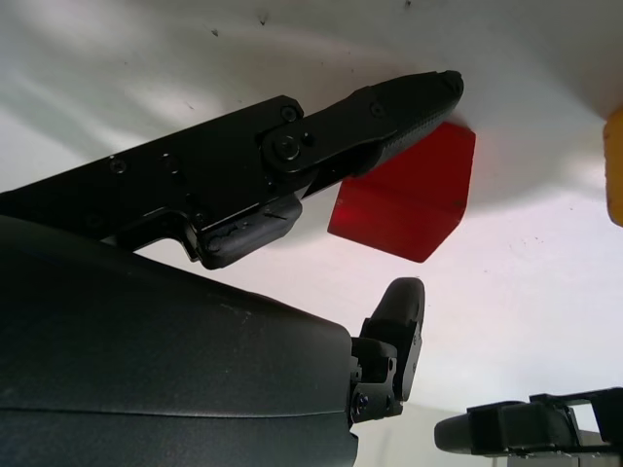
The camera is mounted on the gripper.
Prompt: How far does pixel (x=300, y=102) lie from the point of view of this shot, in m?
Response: Around 0.182 meters

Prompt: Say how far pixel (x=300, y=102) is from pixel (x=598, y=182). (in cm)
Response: Around 13.6 centimeters

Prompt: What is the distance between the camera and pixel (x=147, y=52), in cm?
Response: Around 18.6 centimeters

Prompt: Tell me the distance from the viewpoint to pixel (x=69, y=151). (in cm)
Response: Around 29.7 centimeters

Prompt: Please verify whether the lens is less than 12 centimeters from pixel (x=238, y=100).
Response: Nope

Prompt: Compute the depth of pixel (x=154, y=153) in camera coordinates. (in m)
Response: Around 0.079 meters

